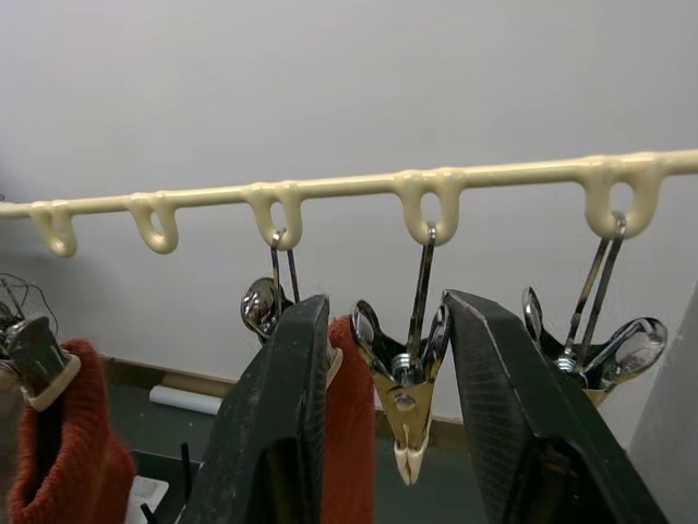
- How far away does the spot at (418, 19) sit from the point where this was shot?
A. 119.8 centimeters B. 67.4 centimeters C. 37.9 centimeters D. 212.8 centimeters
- B.
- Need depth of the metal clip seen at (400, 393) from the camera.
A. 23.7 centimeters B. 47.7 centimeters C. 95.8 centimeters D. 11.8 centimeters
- D.
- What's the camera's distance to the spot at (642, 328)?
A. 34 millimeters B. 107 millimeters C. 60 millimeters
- B.
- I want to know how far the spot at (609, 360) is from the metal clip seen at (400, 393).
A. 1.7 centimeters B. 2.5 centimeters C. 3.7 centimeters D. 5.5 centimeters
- D.
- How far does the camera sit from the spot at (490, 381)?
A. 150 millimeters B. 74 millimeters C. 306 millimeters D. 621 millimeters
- B.
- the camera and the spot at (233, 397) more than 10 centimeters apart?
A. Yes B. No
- B.
